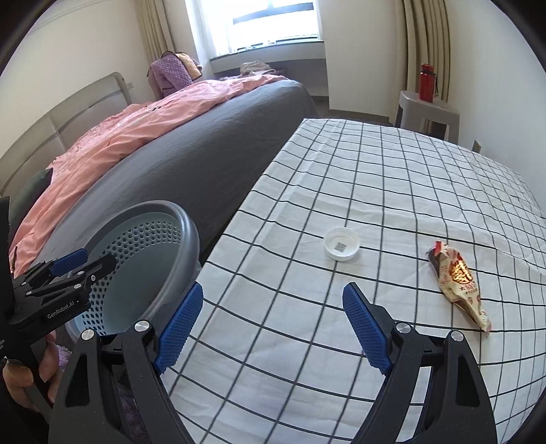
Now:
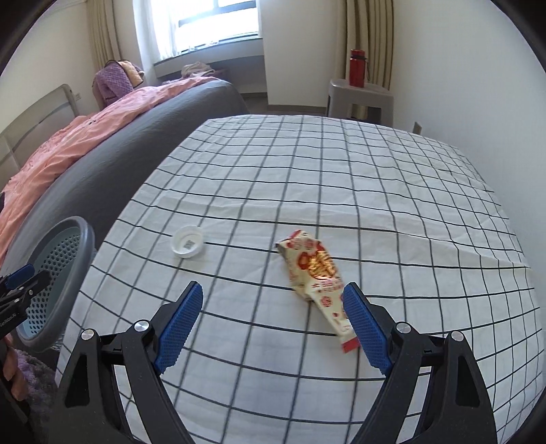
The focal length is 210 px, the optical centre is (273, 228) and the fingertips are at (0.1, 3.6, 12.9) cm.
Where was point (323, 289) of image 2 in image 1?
[468, 292]
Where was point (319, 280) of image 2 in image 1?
[462, 284]
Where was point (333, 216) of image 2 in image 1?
[457, 231]
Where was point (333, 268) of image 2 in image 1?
[470, 275]
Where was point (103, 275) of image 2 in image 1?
[231, 275]
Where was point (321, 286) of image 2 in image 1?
[466, 288]
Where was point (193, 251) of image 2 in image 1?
[352, 255]
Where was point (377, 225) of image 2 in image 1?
[484, 242]
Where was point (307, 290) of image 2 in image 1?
[458, 292]
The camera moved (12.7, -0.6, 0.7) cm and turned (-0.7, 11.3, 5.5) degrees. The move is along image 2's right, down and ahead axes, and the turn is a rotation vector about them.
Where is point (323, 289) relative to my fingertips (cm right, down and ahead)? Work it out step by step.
Same point in image 1: (468, 292)
Lens distortion: too large to triangulate
Depth ≈ 16.1 cm
Right of the camera ≈ 4.1 cm
Down from the camera ≈ 4.9 cm
From the fingertips = (right, down, depth) - fingertips = (4.1, 4.9, 16.1) - (0.1, 3.6, 12.9) = (4.0, 1.3, 3.2) cm
If I closed now, would that point be between the fingertips? no
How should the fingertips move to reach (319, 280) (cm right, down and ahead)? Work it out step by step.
Same point in image 1: (462, 284)
Lens distortion: too large to triangulate
Depth ≈ 17.3 cm
Right of the camera ≈ 4.0 cm
Down from the camera ≈ 4.4 cm
From the fingertips = (right, down, depth) - fingertips = (4.0, 4.4, 17.3) - (0.1, 3.6, 12.9) = (3.9, 0.8, 4.4) cm
If I closed now, would that point be between the fingertips? no
